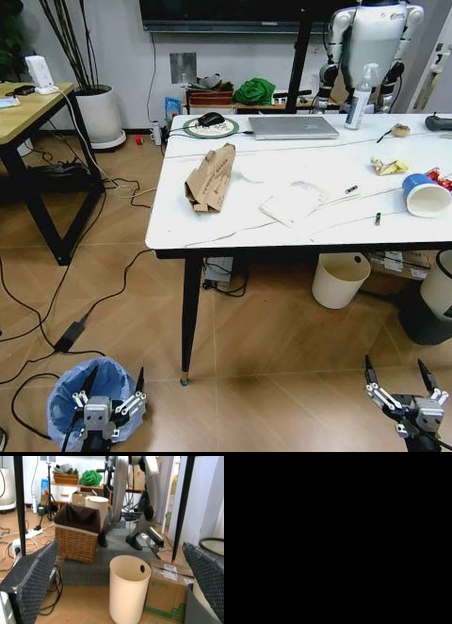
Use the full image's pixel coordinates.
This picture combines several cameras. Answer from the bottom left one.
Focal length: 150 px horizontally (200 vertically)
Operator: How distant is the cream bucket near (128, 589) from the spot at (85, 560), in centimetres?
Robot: 45.3 cm
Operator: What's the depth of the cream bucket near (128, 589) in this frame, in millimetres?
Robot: 707 mm
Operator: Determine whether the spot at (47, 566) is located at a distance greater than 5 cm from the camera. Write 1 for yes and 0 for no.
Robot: 1
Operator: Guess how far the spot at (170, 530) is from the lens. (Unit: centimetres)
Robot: 202.0 cm
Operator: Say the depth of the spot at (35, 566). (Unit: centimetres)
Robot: 8.1 cm
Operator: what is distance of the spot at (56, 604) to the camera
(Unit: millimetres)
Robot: 877 mm
